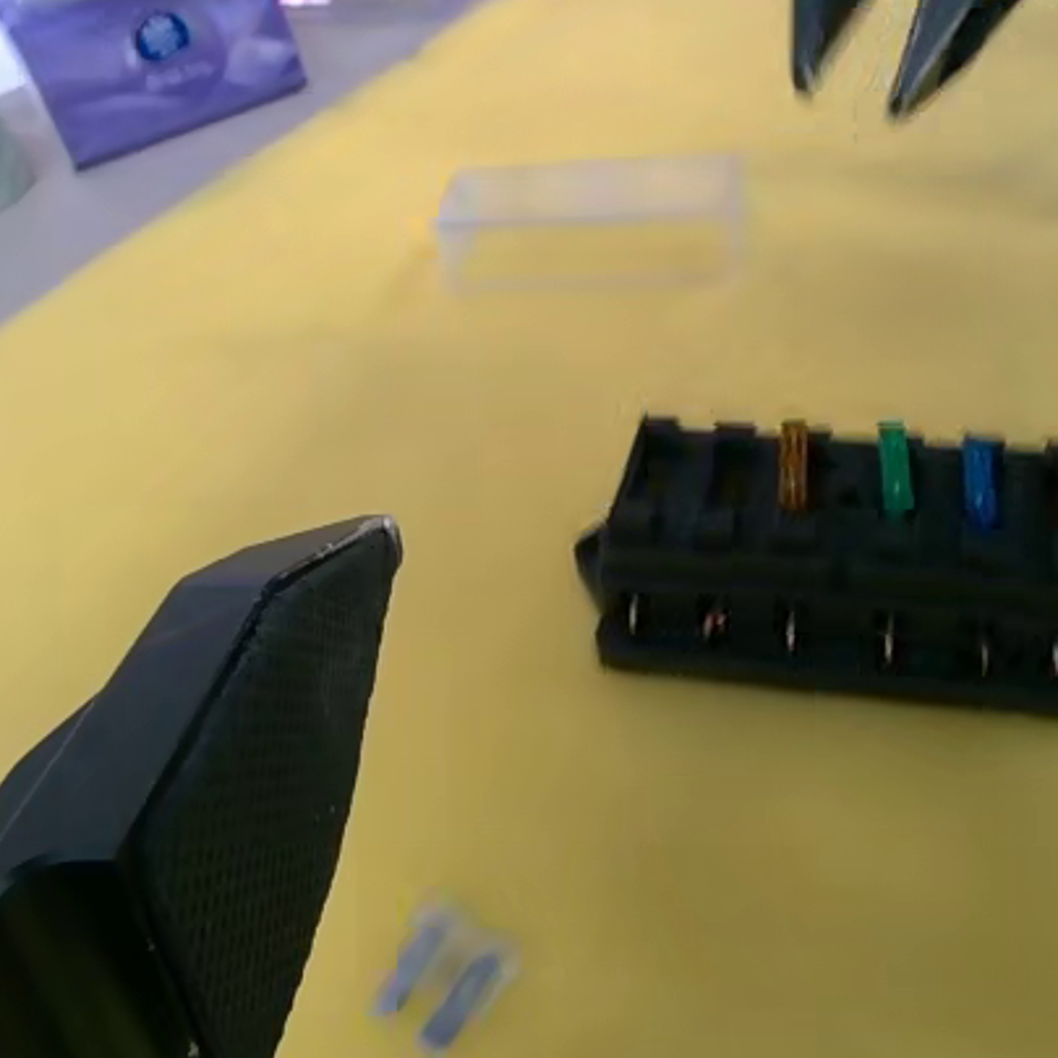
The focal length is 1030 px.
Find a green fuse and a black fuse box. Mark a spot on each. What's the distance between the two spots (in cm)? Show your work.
Green fuse: at (894, 442), depth: about 19.2 cm
Black fuse box: at (727, 578), depth: about 19.1 cm
Difference across the image: about 4.0 cm
Depth difference = 19.2 - 19.1 = 0.1 cm
Total distance = sqrt(difference across the image^2 + depth difference^2) = sqrt(4.0^2 + 0.1^2) = 4.0 cm
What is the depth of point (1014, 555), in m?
0.18
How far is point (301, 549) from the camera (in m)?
0.09
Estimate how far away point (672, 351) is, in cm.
28.3
